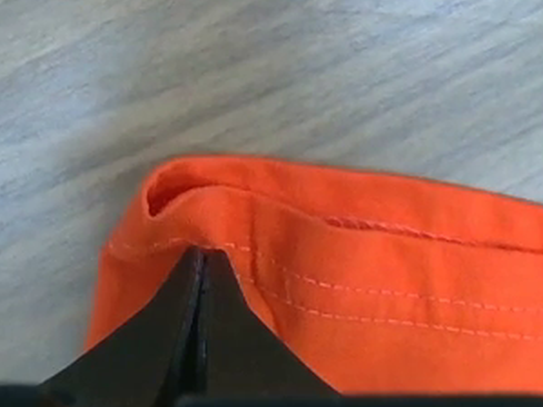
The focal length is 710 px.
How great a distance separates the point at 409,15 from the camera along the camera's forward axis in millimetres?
152

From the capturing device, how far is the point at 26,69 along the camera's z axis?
0.144m

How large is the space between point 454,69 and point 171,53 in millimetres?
61

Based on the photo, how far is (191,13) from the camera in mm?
146

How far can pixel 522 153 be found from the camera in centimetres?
16.1

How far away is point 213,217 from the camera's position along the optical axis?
149 millimetres

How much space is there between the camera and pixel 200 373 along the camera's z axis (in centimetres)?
8.5

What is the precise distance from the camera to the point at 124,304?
0.154m

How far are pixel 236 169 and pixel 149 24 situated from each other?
3.5cm

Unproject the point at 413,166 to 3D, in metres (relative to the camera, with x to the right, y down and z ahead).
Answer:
(0.031, -0.008, 0.159)

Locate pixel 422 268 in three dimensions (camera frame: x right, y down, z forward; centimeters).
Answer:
(3.3, 1.4, 16.0)

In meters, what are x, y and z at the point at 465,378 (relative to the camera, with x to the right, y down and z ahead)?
(0.044, 0.040, 0.167)

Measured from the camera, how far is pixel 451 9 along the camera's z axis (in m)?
0.153

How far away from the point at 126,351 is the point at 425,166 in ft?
0.297

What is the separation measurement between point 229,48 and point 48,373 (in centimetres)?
8.2

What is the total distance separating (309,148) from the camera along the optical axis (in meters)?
0.155

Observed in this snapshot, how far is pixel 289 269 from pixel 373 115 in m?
0.038
